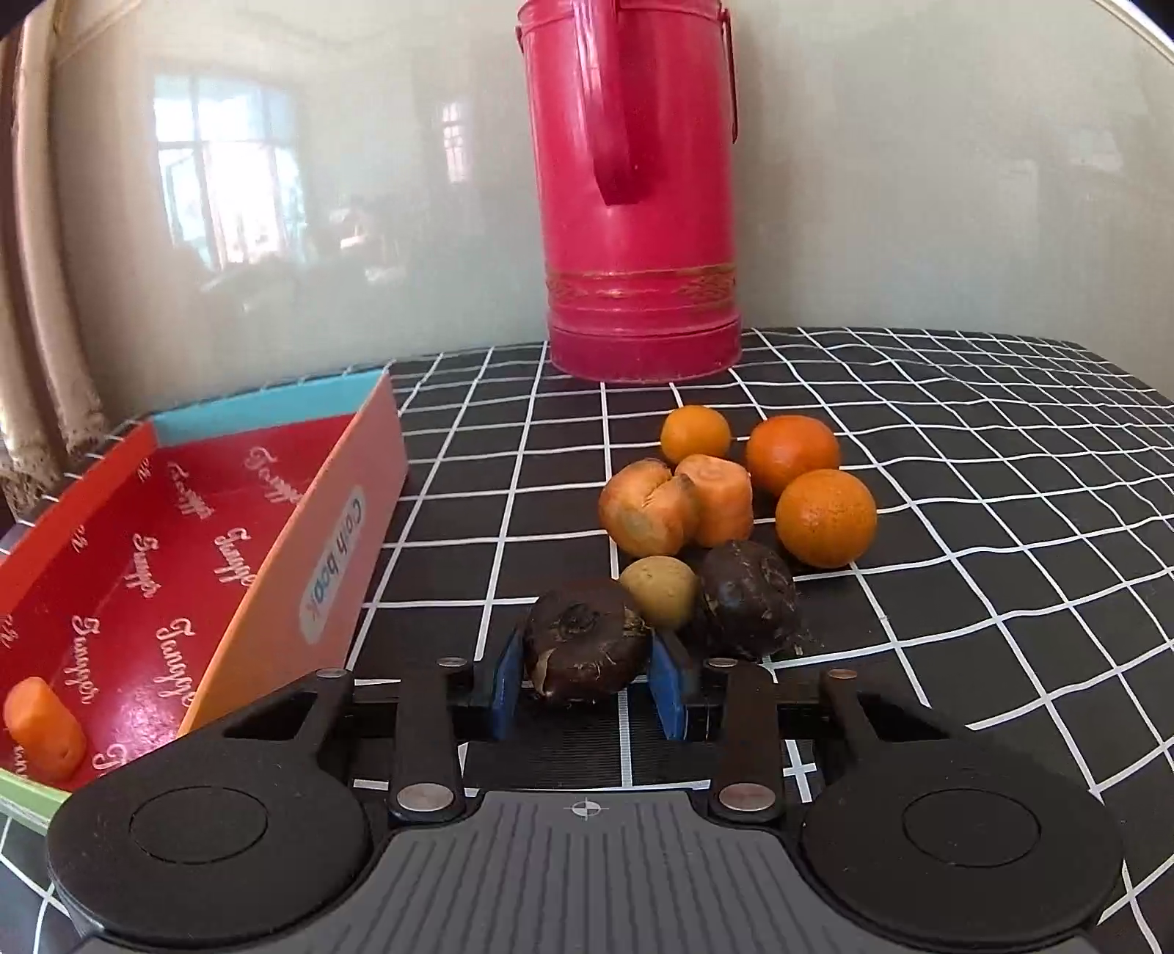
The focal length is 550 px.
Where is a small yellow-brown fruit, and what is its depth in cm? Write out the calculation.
Position in the image: (659, 591)
Edges: (643, 557), (687, 621)
Apparent span = sqrt((687 - 643)^2 + (621 - 557)^2) = 78 px
True span: about 2.4 cm
Depth = focal length * true span / apparent span = 550 * 2.4 / 78 = 16.9 cm
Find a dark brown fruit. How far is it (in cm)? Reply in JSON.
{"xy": [585, 648], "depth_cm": 13.1}
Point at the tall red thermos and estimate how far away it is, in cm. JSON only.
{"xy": [635, 191], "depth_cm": 28.7}
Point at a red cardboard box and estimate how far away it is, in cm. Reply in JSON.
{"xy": [184, 580], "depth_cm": 20.6}
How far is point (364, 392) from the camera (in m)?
0.25
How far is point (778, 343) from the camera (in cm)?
41.5
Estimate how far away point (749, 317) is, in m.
0.47
